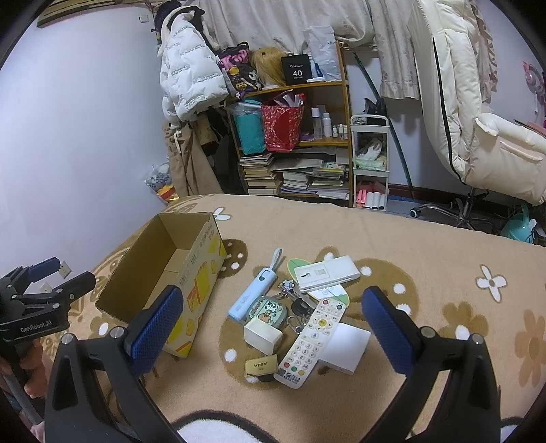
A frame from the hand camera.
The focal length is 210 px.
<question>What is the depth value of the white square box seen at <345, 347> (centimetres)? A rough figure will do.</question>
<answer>23</answer>
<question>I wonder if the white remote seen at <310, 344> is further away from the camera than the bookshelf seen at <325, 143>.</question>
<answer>No</answer>
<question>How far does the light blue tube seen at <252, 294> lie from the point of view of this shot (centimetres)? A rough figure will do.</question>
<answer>33</answer>
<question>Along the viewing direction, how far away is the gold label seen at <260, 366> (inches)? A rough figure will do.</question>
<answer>9</answer>
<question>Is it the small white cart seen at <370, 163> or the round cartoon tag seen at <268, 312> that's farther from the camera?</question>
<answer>small white cart</answer>
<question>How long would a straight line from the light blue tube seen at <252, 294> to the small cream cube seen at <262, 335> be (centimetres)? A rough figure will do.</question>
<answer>9</answer>
